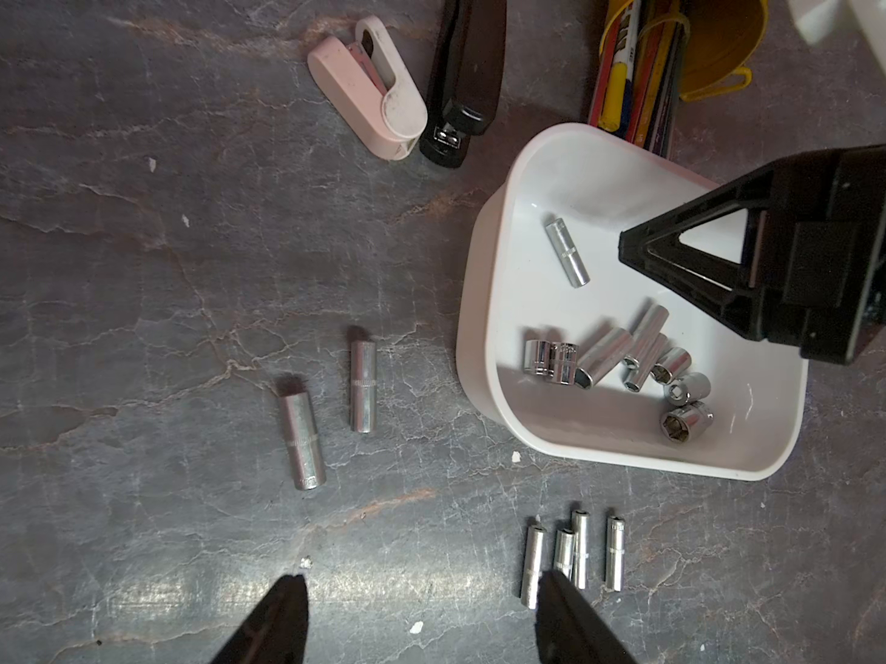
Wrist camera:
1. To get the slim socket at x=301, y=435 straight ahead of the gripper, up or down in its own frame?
down
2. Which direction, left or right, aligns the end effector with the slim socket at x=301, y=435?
left
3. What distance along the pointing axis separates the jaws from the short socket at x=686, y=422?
roughly 188 millimeters
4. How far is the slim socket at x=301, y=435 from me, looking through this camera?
roughly 214 millimeters
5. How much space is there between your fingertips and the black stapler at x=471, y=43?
roughly 247 millimeters
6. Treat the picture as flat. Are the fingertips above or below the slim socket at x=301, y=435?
below
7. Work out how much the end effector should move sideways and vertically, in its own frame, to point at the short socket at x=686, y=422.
right by 197 millimeters / down by 87 millimeters
